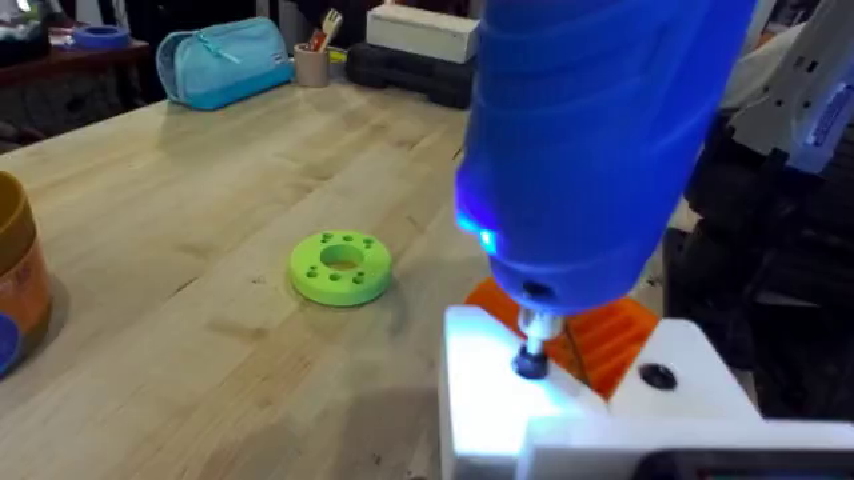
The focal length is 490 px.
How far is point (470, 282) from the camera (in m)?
0.46
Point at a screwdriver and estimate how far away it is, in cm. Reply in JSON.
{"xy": [586, 147], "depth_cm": 8.1}
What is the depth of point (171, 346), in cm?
35.5
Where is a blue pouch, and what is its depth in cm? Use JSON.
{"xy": [224, 60], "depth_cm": 70.4}
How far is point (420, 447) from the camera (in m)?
0.31
